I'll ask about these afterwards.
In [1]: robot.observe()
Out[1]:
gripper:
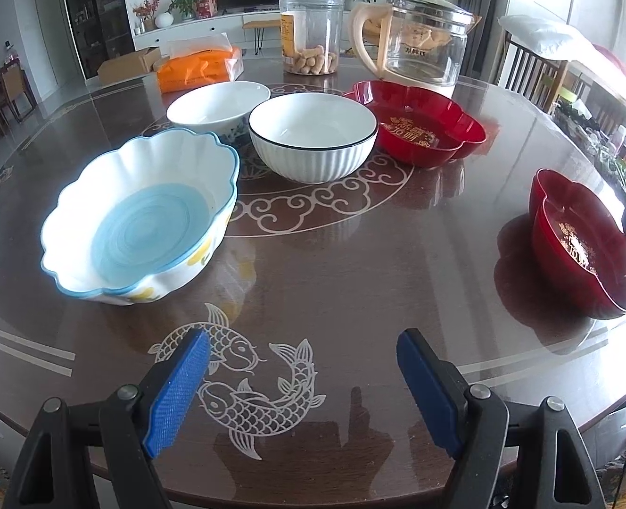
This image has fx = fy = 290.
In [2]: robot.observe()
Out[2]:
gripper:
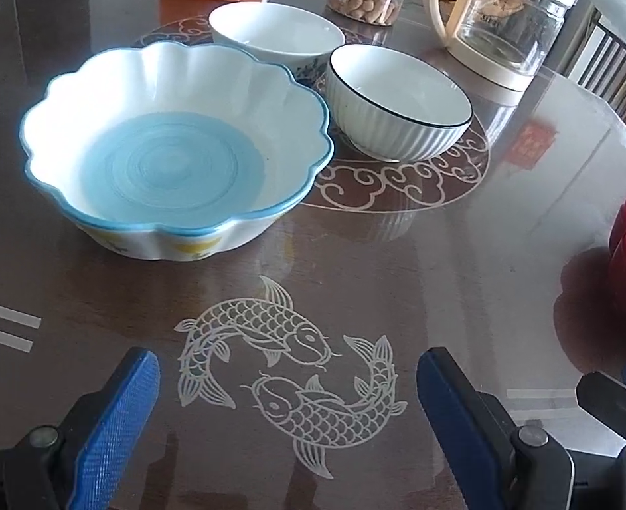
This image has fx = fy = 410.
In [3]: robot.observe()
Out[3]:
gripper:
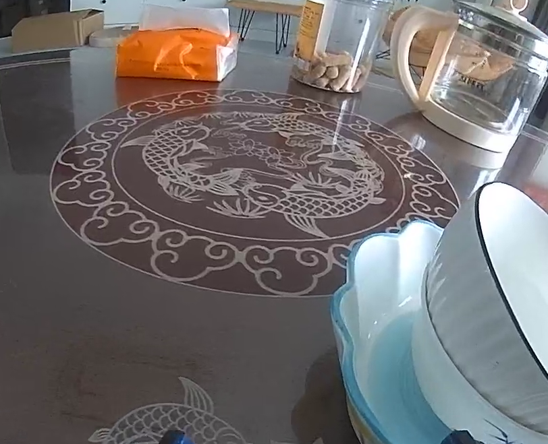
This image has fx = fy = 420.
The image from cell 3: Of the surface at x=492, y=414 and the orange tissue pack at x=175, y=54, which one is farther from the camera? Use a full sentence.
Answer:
Of the orange tissue pack at x=175, y=54 and the surface at x=492, y=414, the one with the larger depth is the orange tissue pack at x=175, y=54.
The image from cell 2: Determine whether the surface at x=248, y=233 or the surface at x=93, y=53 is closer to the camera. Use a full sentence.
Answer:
Between the surface at x=93, y=53 and the surface at x=248, y=233, the nearer to the camera turns out to be the surface at x=248, y=233.
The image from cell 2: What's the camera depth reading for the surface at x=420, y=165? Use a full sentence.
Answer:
From the look of it, the surface at x=420, y=165 is 12.4 inches from the camera.
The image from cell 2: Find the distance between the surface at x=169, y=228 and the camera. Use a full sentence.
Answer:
Measured from the camera, the surface at x=169, y=228 is 6.1 inches away.
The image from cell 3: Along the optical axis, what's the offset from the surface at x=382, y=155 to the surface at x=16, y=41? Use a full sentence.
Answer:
The difference in camera distance, the surface at x=16, y=41 minus the surface at x=382, y=155, is 76.3 inches.
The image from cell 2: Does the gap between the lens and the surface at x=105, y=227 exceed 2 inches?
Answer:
yes
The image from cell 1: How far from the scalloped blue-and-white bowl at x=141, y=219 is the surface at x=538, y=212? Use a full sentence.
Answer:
The distance separating the surface at x=538, y=212 and the scalloped blue-and-white bowl at x=141, y=219 is roughly 13.9 inches.
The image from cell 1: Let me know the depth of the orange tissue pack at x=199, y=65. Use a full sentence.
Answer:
The photo places the orange tissue pack at x=199, y=65 at a depth of 15.5 inches.
